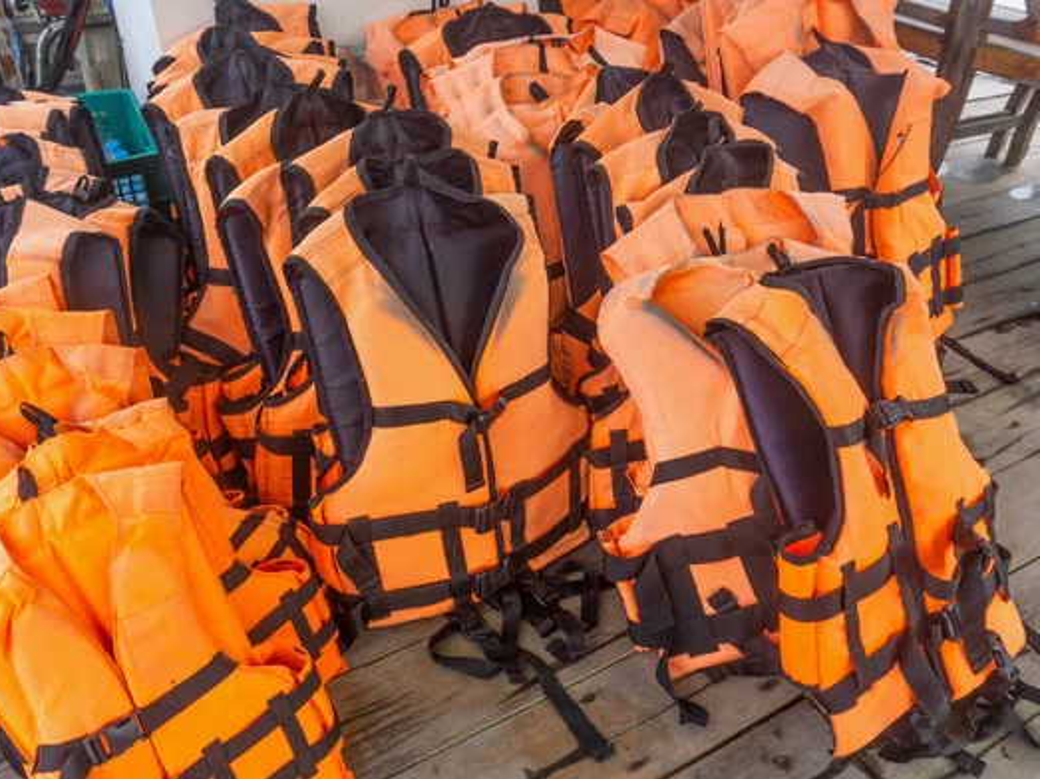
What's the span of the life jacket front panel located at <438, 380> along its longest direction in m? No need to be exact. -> 0.6 metres
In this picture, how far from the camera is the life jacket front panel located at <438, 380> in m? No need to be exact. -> 1.5 metres
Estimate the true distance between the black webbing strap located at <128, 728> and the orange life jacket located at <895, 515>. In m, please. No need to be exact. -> 0.9 metres
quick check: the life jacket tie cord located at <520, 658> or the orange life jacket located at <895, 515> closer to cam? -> the orange life jacket
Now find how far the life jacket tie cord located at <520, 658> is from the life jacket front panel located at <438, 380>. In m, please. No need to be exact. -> 0.4 metres
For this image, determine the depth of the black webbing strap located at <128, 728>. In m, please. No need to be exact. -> 1.3 metres
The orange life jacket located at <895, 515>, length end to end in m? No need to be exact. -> 0.6 metres
